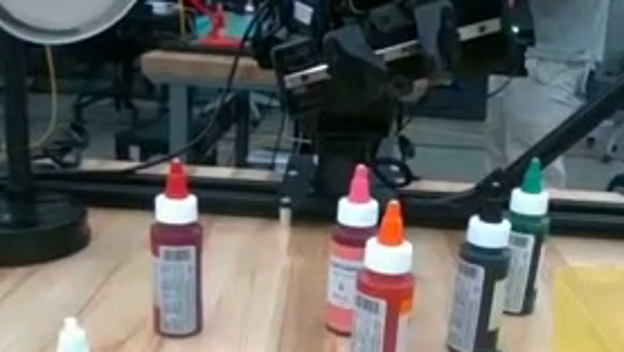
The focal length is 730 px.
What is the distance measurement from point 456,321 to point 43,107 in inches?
118.76

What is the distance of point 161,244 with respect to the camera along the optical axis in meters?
0.484

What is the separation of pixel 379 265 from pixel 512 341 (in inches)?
6.29

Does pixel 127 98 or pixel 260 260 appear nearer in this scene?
pixel 260 260

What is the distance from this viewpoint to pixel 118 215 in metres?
0.742

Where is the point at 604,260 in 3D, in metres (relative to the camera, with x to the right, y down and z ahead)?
(0.289, 0.083, 0.707)

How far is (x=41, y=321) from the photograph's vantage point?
1.680 ft

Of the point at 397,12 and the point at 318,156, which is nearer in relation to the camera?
the point at 397,12

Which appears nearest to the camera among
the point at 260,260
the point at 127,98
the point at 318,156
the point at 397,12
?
the point at 397,12

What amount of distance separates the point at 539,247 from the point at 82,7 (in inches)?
15.25

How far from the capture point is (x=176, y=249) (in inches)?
19.03

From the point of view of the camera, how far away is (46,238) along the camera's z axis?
61.5cm

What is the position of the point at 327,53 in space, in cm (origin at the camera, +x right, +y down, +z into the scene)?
(1.3, -9.3, 57.5)

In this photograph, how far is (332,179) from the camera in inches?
29.20

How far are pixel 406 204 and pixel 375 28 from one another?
0.791 feet

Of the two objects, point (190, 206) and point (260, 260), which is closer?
point (190, 206)

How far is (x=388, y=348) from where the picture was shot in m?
0.428

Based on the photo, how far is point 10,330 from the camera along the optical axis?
49.5 cm

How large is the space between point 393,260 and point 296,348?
115 mm

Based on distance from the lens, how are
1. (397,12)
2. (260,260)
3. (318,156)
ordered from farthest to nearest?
(318,156) → (260,260) → (397,12)

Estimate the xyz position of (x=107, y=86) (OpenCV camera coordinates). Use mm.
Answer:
(-877, -373, 3210)

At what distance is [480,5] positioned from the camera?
0.567 meters

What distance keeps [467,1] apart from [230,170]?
39.1 cm
